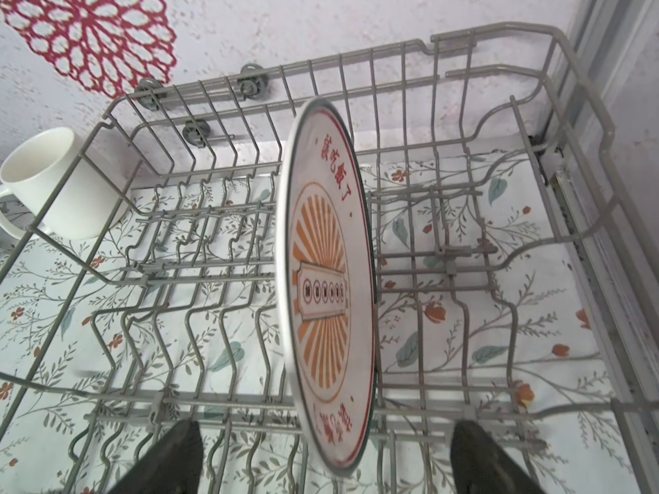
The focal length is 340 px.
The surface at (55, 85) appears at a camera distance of 38.7 centimetres.
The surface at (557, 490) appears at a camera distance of 19.7 centimetres.
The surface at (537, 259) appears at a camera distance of 27.5 centimetres.
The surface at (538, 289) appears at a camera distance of 26.2 centimetres.
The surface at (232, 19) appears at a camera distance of 32.1 centimetres.
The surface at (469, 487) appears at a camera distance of 8.5 centimetres.
